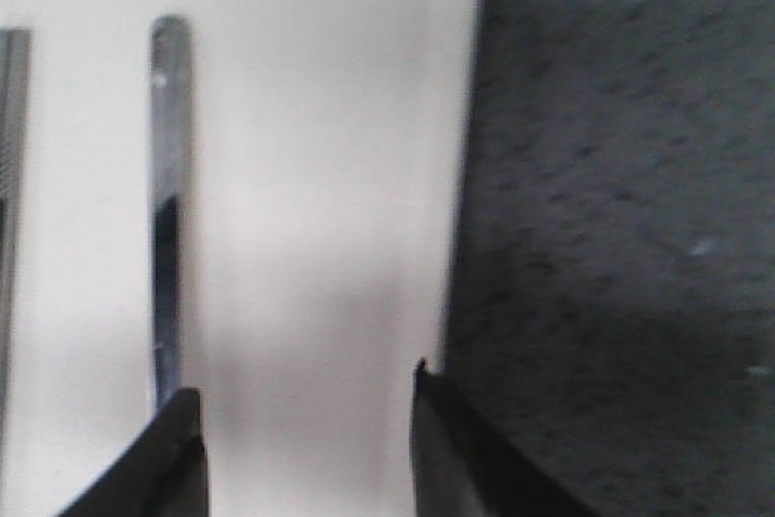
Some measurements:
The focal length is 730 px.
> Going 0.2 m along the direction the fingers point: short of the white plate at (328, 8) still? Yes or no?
no
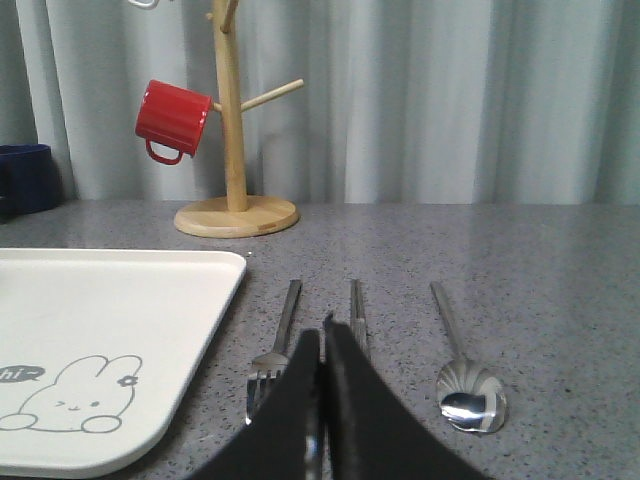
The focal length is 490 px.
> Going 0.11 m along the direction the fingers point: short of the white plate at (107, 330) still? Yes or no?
yes
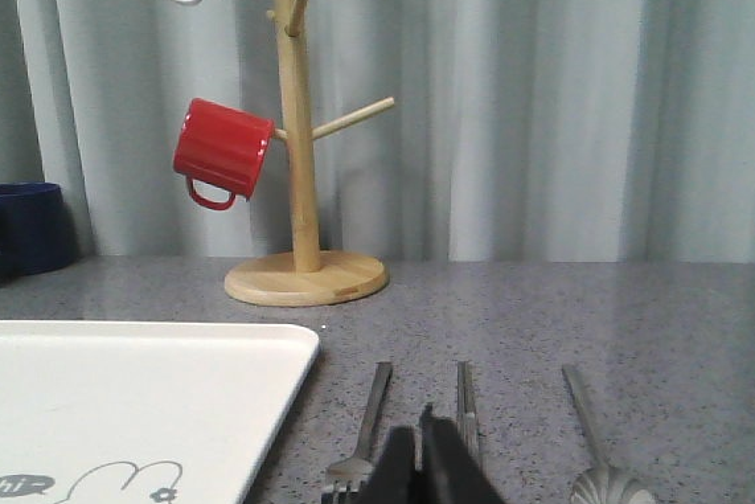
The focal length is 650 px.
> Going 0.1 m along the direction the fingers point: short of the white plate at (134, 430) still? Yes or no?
yes
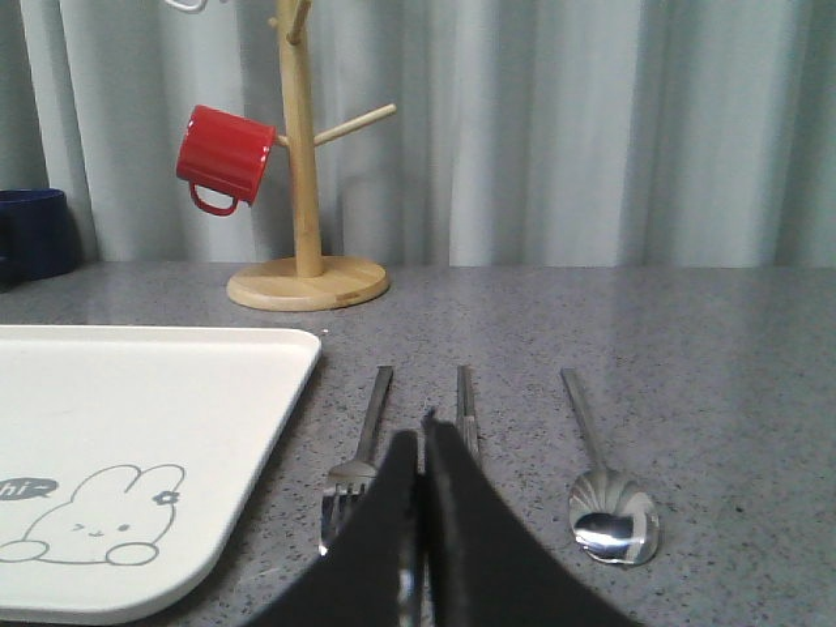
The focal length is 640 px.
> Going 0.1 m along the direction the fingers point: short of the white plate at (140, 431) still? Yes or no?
yes
